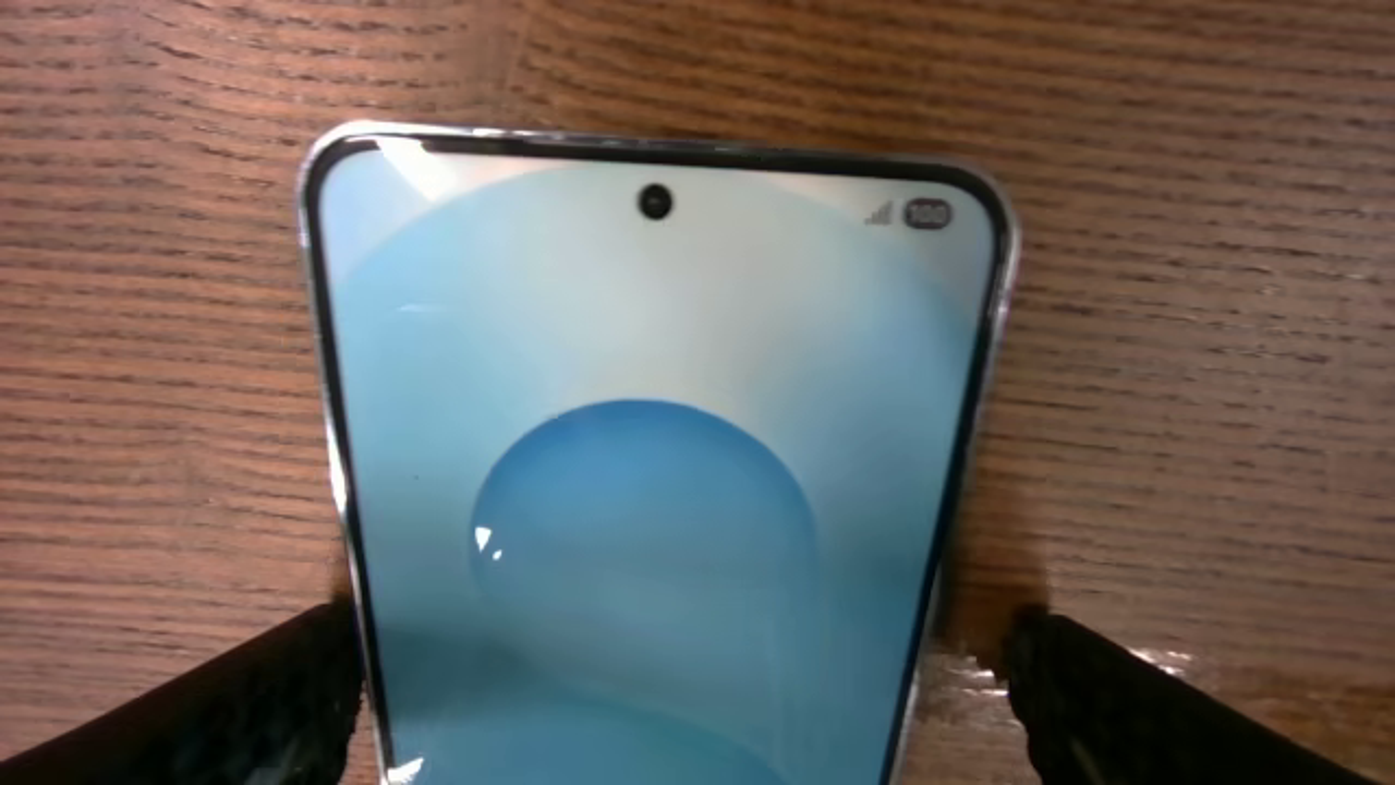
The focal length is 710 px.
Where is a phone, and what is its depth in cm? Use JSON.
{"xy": [661, 330], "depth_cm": 7.7}
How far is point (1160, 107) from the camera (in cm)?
7.3
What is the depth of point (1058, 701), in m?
0.087
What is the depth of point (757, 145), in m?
0.074
